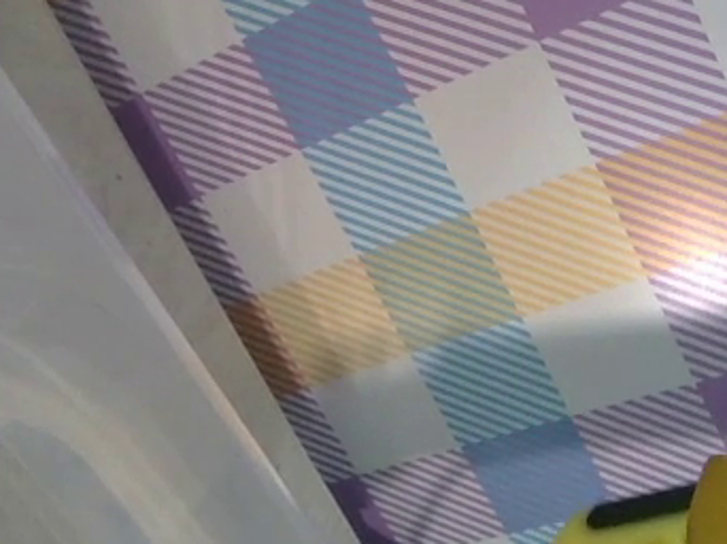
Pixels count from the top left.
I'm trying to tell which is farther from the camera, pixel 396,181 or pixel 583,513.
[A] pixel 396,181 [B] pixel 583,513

A

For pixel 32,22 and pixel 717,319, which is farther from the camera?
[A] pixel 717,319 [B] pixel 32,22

A

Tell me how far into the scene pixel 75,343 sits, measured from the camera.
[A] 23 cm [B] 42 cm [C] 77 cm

B

